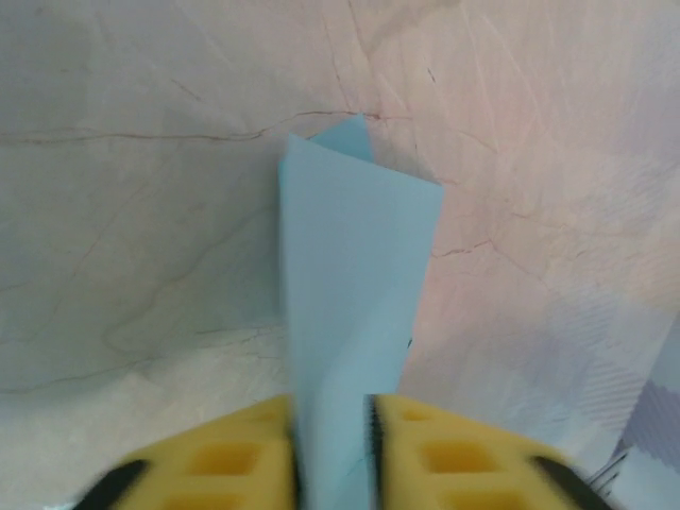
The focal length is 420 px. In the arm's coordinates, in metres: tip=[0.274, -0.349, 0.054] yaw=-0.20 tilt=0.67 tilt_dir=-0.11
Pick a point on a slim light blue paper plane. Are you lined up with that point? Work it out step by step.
Slim light blue paper plane: pixel (357, 218)
Spot straight below the gripper: (259, 343)
Offset right in the picture: about 0.035 m
Offset up in the picture: about 0.030 m
Picture right, in the arm's axes = (cos(yaw), sin(yaw)) = (cos(-0.20), sin(-0.20)) = (0.980, -0.199)
Picture up, in the arm's axes = (-sin(yaw), cos(yaw)) = (0.199, 0.980)
Move = offset right * picture right + offset up * picture up = 0.035 * (0.980, -0.199) + 0.030 * (0.199, 0.980) = (0.040, 0.022) m
Goal = tip + move = (0.274, -0.349) + (0.040, 0.022) = (0.314, -0.327) m
Distance to move = sqrt(0.040^2 + 0.022^2) = 0.046 m
Lined up (within 0.02 m)? 0.046 >= 0.02, so no
